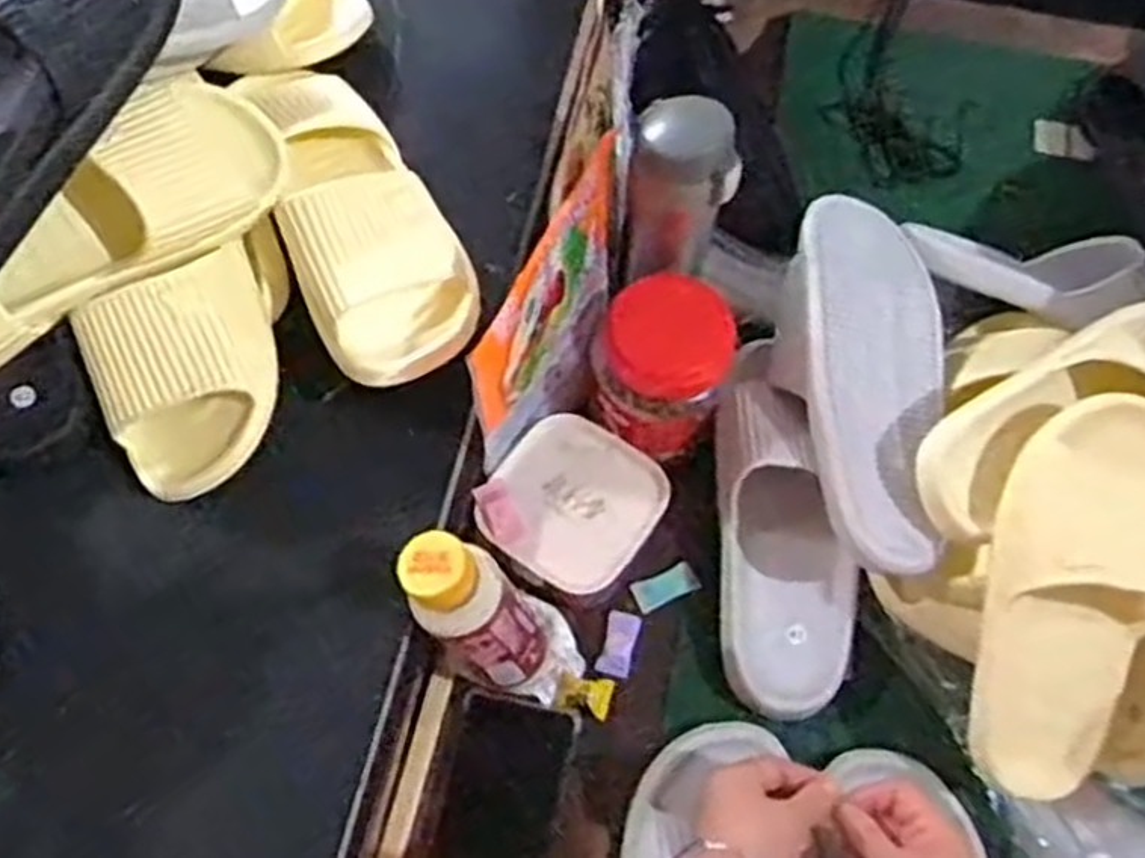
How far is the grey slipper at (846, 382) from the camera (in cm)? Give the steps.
Edge pixels: (862, 200), (862, 567)
Physical span parallel to the image plane ≈ 25.4 cm
Apparent span = 567 − 200 = 367 px
Focal length ≈ 1080 px
Depth = focal length × physical span ÷ apparent span = 1080 × 25.4 ÷ 367 = 74.7 cm
